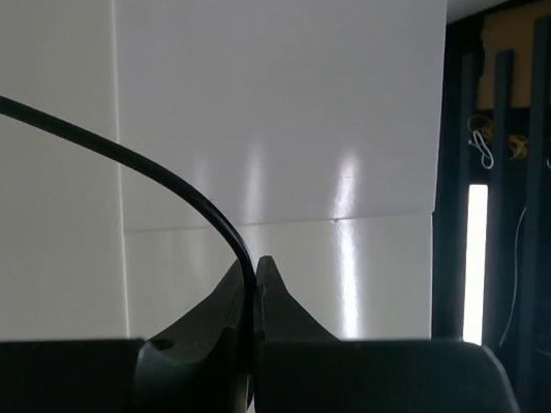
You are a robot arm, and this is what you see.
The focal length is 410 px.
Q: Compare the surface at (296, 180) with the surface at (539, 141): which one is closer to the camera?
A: surface at (296, 180)
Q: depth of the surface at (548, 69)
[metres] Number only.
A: 2.08
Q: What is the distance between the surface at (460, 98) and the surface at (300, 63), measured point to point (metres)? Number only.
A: 2.20
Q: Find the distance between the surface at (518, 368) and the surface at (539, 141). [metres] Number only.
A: 1.27
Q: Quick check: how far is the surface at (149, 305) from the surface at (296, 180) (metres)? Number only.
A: 0.31
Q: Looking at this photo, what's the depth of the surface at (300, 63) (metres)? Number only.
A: 0.68
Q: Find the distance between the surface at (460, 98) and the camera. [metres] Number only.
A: 2.53
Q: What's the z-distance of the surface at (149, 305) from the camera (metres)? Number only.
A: 0.62
